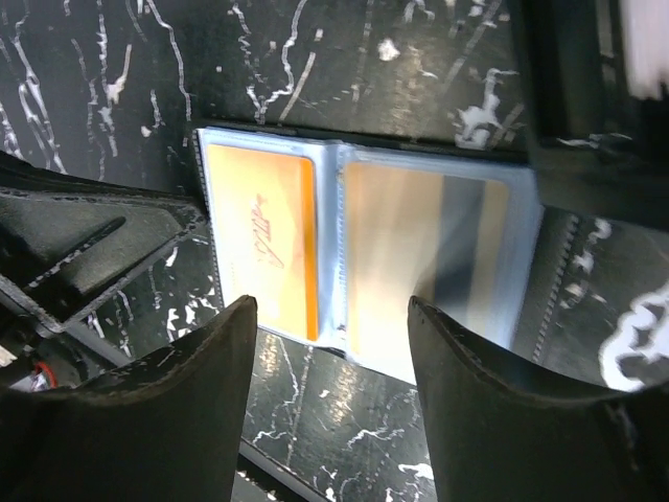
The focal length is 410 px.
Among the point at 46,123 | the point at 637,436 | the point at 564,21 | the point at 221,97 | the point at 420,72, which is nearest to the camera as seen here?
the point at 637,436

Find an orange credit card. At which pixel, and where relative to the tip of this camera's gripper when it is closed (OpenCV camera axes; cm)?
(261, 241), offset (-3.2, -2.6, 3.0)

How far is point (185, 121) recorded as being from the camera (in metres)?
0.188

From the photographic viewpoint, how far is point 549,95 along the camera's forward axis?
83 mm

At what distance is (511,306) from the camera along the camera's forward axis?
5.59 inches

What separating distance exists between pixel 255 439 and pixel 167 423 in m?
0.230

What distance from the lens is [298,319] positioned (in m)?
0.188

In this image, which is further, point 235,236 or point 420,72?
point 235,236

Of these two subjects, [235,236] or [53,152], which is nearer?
[235,236]

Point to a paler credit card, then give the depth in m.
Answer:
(408, 261), 0.151 m

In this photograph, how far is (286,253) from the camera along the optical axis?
0.574ft

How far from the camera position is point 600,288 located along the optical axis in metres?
0.126

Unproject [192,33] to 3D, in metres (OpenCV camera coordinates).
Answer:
(-0.060, -0.091, 0.166)

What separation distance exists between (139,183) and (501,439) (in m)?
0.221

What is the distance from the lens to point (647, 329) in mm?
124

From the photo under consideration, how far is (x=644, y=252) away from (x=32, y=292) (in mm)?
224

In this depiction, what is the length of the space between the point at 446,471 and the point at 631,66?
9.2cm

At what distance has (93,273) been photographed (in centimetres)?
18.8

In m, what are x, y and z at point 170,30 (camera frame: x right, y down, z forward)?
(-0.071, -0.095, 0.171)
